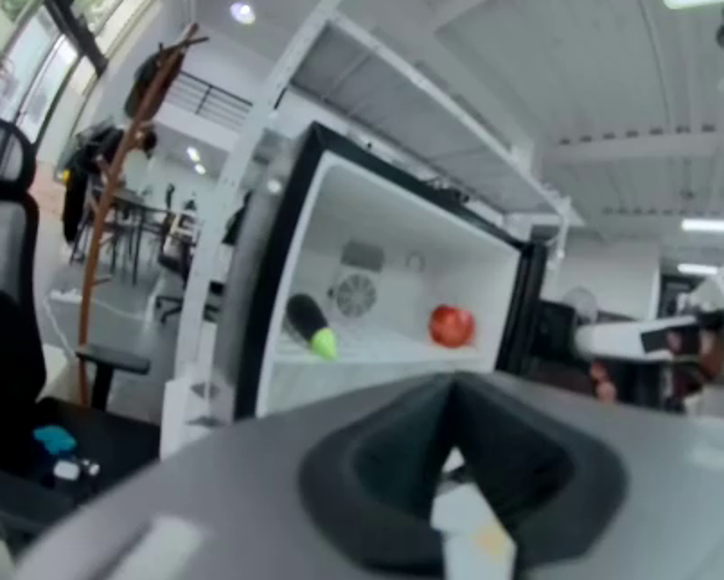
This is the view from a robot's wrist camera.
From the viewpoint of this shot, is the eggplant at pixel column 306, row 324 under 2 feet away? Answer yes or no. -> yes
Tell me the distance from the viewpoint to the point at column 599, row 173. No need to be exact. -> 7 feet
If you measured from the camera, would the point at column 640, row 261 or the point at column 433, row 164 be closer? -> the point at column 433, row 164
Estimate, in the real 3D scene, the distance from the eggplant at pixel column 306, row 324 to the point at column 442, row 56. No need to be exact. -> 7 feet
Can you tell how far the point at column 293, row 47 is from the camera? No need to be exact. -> 2 feet
